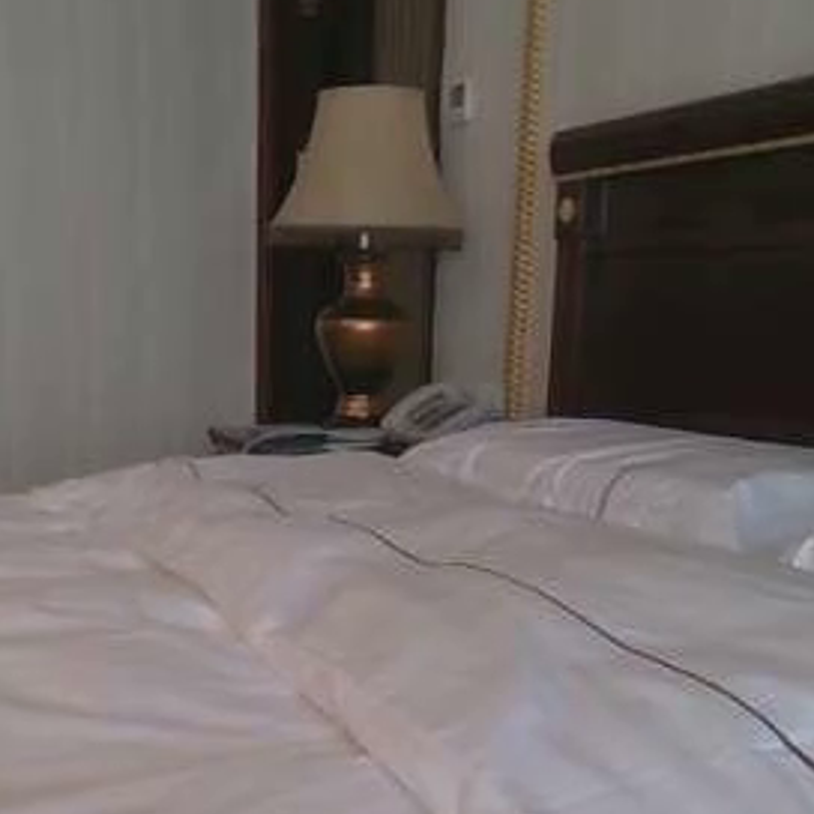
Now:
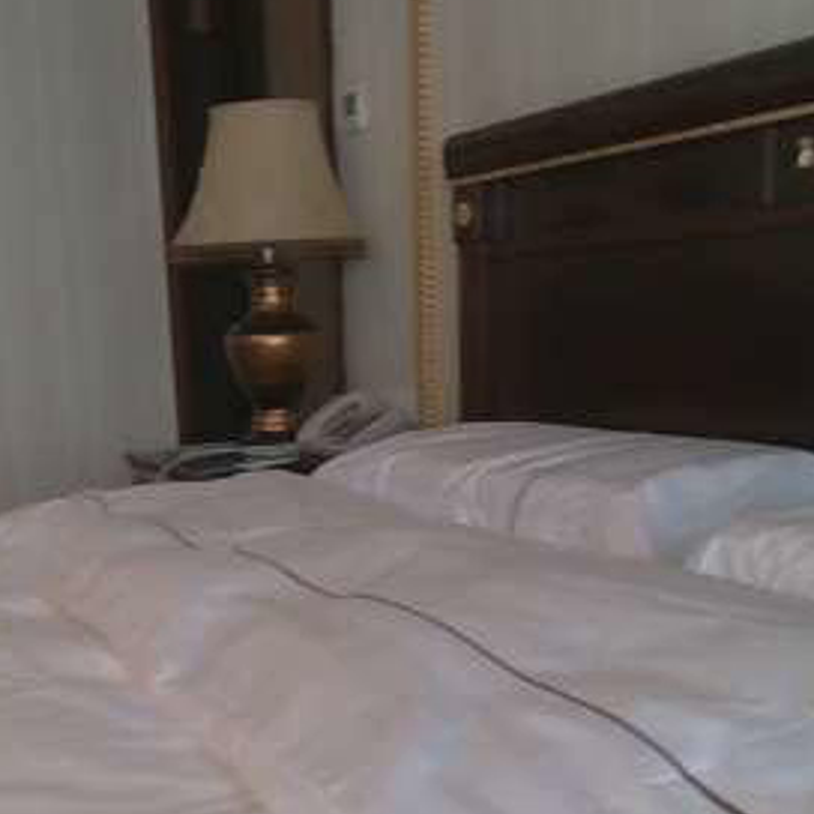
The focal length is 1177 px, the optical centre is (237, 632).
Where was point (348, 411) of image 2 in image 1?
[434, 401]
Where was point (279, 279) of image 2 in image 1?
[373, 265]
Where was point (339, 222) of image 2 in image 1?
[440, 211]
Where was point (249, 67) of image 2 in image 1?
[351, 53]
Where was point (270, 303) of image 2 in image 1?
[363, 289]
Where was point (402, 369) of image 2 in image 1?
[491, 363]
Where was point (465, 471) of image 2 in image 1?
[554, 462]
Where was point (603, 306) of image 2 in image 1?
[703, 309]
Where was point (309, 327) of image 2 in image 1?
[400, 316]
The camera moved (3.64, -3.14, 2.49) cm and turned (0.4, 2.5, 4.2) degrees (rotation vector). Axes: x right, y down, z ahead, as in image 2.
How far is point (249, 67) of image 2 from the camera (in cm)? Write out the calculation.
In image 1: (351, 53)
Lens distortion: small
With the camera's turn undone = (351, 53) rotated by (-0.4, -2.5, -4.2) degrees = (257, 60)
Shift in x = 257 - 249 = 8 px, too small to triangulate
Depth ≈ 355.2 cm
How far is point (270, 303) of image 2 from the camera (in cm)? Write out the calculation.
In image 1: (363, 289)
Lens distortion: small
With the camera's turn undone = (363, 289) rotated by (-0.4, -2.5, -4.2) degrees = (286, 293)
Shift in x = 286 - 270 = 16 px
Pixels from centre = 286 - 237 = 49 px
Depth = (focal length * move right - pixels from centre * move ahead) / shift = (1177 * 3.64 - 49 * 2.49) / 16 = (4284.28 - 122.01) / 16 = 4162.27 / 16 = 260.1 cm
